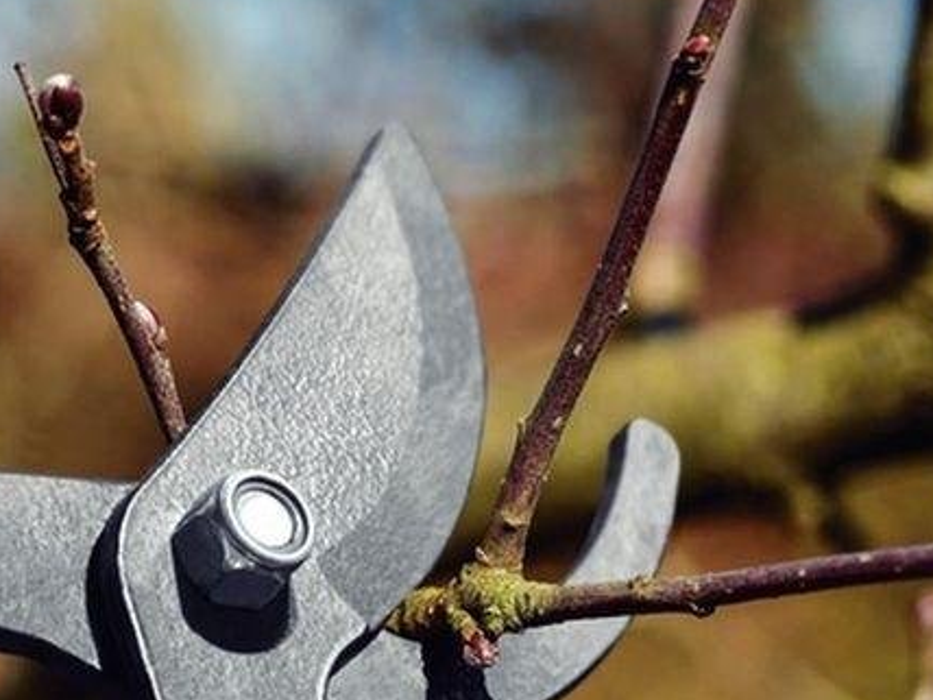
What's the range from the camera to the pivot bolt?
=> 0.51 m
What's the camera depth reading for the bare twig at column 602, row 291?
=> 0.48 m
What's the depth to the metal blade at column 354, row 550?
=> 0.53 m
Depth-wise, pixel column 827, row 380 or pixel column 330, row 465: which comes first?
=> pixel column 330, row 465
Let me know the depth of pixel column 27, row 696.
=> 0.77 m
